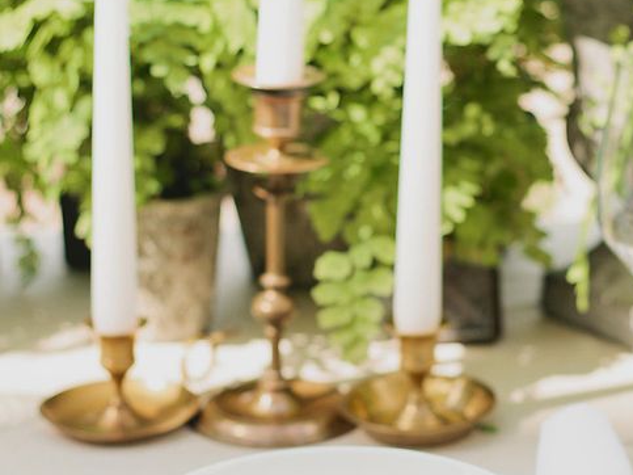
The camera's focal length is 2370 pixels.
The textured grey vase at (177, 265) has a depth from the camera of 133 centimeters.
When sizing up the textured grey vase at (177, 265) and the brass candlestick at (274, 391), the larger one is the brass candlestick.
